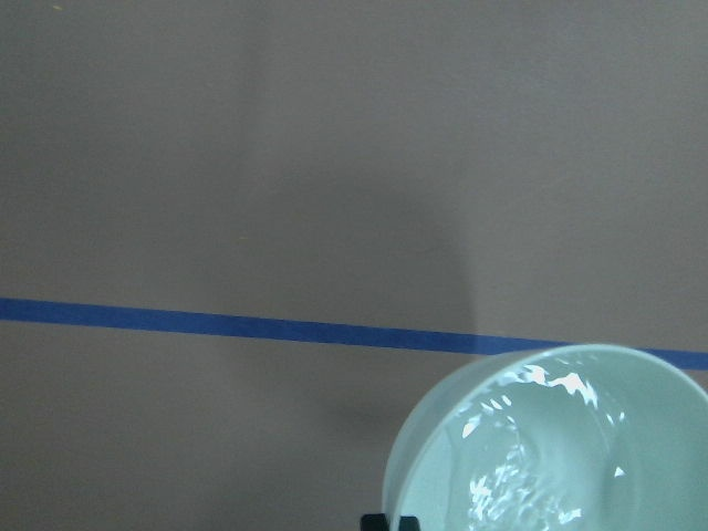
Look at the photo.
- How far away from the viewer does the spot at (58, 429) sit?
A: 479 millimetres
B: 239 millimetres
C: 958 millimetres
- B
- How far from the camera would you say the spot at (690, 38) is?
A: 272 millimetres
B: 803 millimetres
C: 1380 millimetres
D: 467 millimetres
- A
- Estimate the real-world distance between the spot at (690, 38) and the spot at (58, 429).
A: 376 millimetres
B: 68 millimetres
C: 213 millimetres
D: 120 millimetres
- A
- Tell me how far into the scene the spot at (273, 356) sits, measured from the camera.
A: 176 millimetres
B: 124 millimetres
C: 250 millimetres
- C
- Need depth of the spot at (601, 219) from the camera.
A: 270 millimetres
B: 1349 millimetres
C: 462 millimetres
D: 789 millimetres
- A
